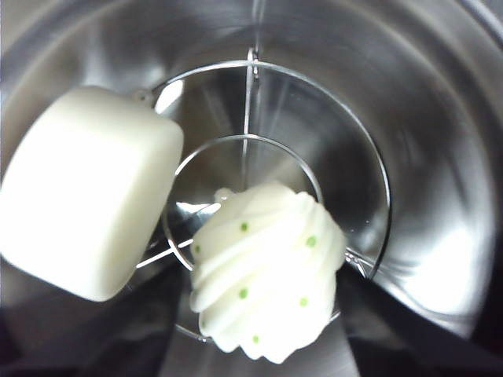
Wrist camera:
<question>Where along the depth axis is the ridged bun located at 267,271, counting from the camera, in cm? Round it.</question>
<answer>10 cm</answer>
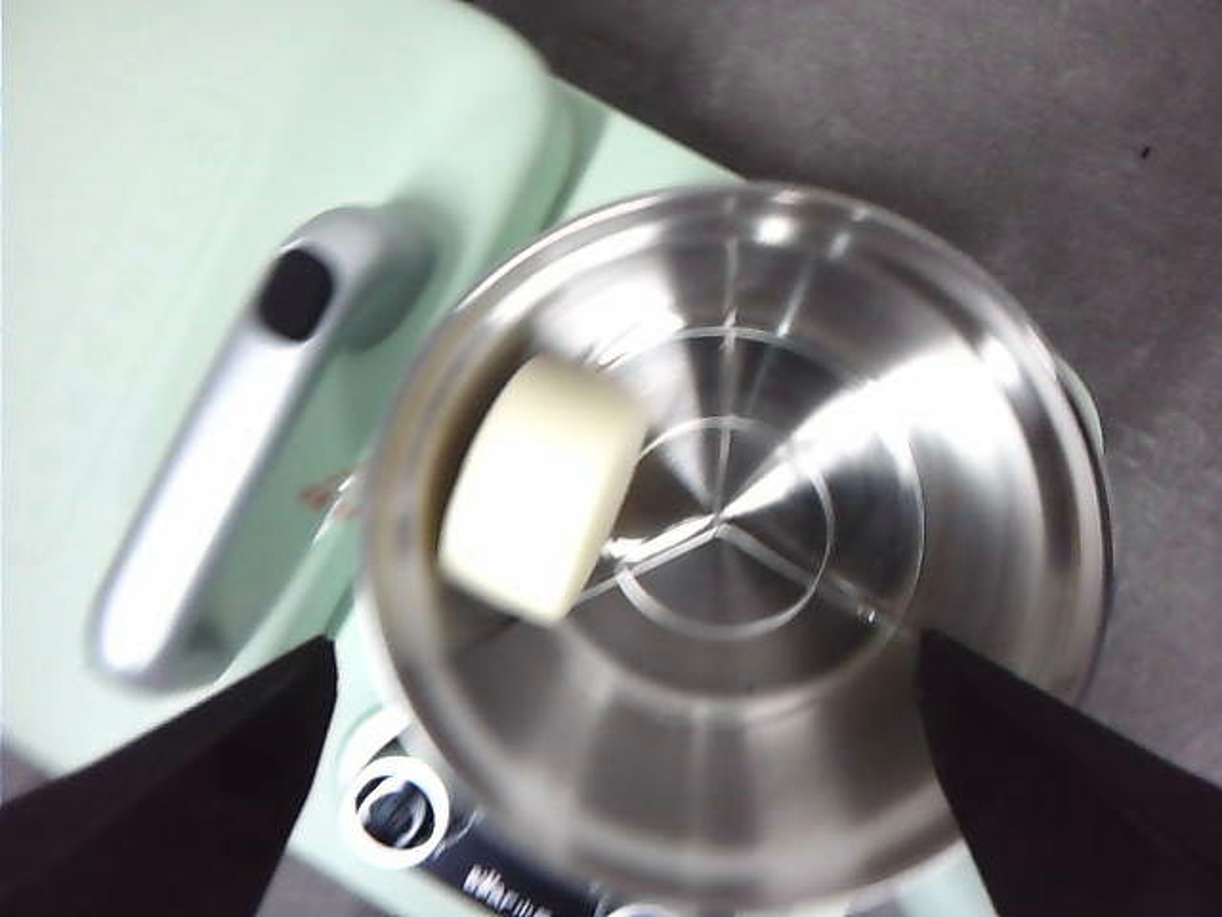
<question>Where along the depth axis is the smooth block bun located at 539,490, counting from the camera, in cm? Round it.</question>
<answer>19 cm</answer>
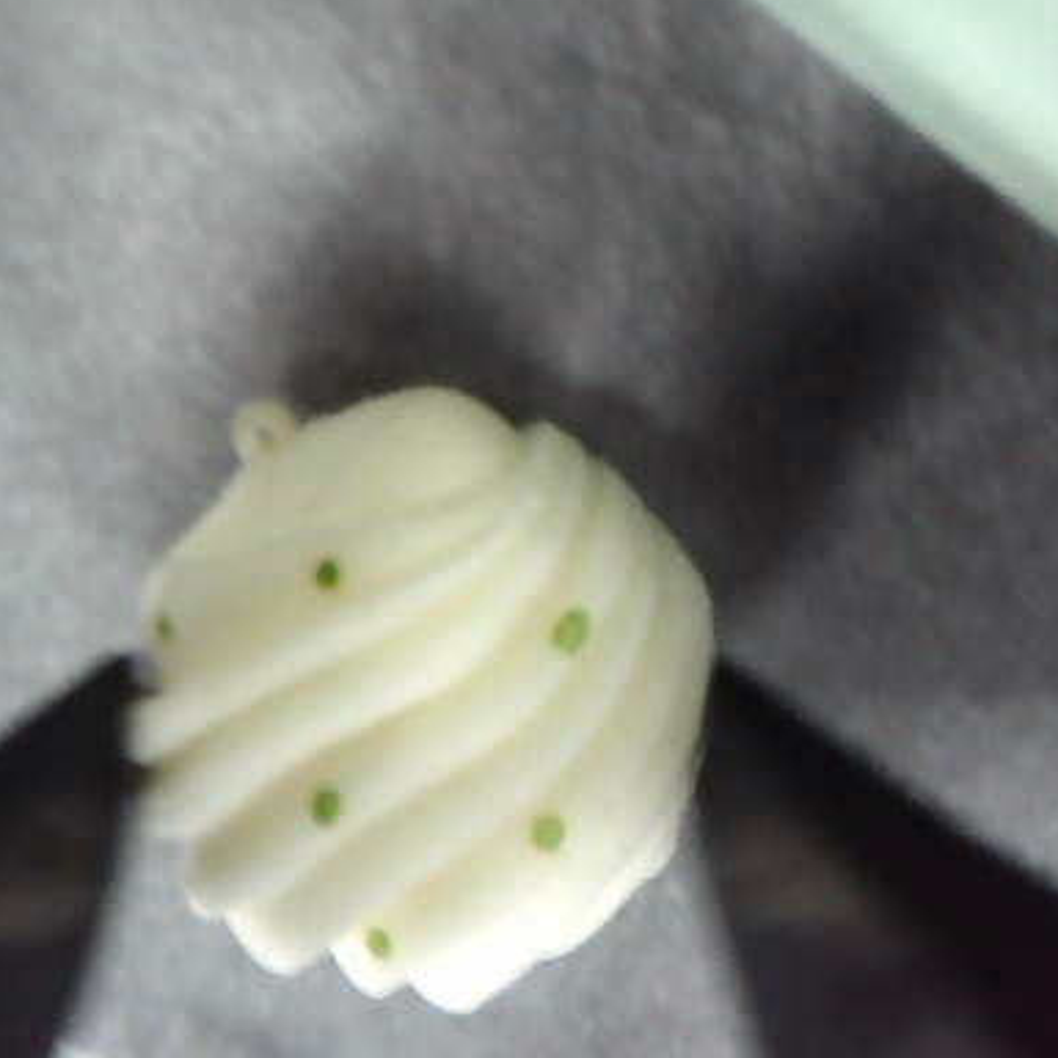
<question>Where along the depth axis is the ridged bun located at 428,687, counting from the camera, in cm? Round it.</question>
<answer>10 cm</answer>
